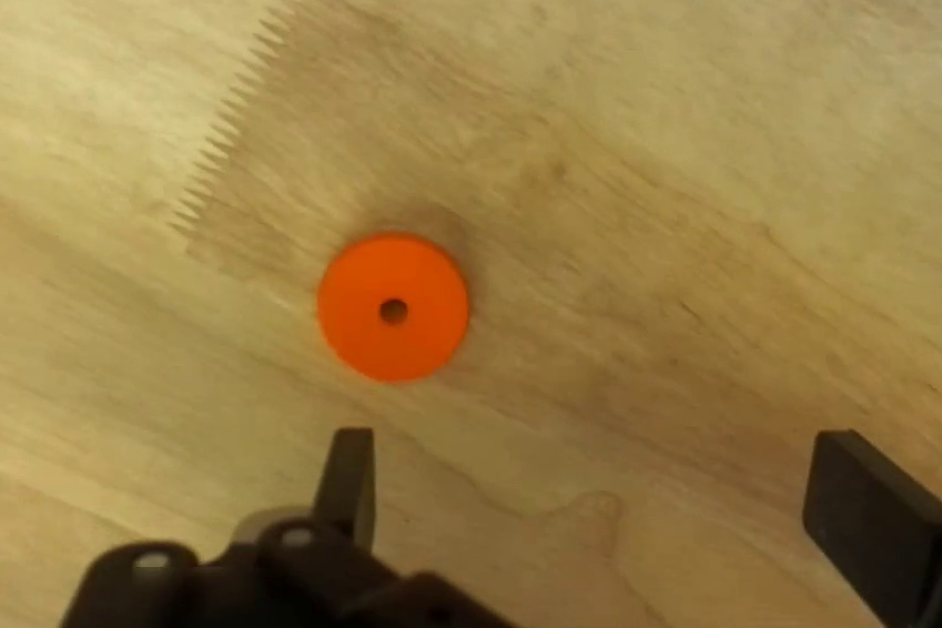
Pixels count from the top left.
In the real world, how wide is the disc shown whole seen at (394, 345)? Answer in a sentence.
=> The disc shown whole seen at (394, 345) is approximately 36 mm in width.
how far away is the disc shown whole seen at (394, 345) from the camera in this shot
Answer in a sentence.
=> In camera coordinates, the disc shown whole seen at (394, 345) has a depth of 197 mm.
